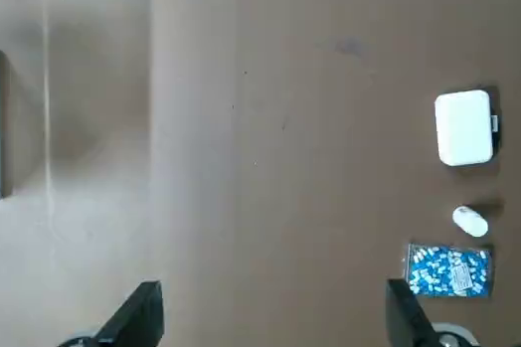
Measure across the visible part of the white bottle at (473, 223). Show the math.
Actual span ≈ 5.6 cm
Endpoints: (456, 210), (485, 233)
Span in pixels = √((485 − 456)² + (233 − 210)²) = 37 px
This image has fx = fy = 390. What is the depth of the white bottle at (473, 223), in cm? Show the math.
Depth = focal length × actual span ÷ span in pixels = 390 × 5.6 ÷ 37 = 59.0 cm
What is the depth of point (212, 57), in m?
0.59
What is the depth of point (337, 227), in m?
0.62
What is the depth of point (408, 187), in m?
0.61
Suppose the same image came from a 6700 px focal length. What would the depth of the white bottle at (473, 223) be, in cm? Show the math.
Depth = focal length × actual span ÷ span in pixels = 6700 × 5.6 ÷ 37 = 1014.1 cm
